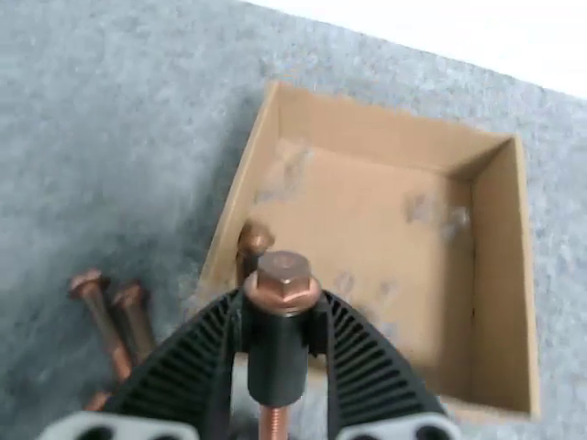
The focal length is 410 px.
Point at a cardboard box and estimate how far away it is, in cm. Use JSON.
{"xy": [404, 206], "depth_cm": 27.1}
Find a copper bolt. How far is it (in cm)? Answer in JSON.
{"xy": [86, 286], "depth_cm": 21.2}
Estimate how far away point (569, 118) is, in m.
0.338
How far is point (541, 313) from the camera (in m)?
0.248
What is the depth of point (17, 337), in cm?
20.8
